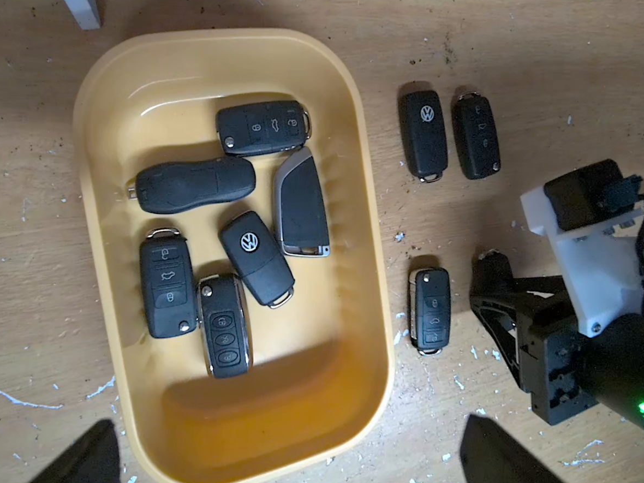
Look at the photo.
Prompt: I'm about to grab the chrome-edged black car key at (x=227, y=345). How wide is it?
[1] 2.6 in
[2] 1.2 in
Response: 2

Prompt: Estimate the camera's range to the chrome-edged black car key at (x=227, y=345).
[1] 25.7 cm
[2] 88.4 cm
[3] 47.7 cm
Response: 1

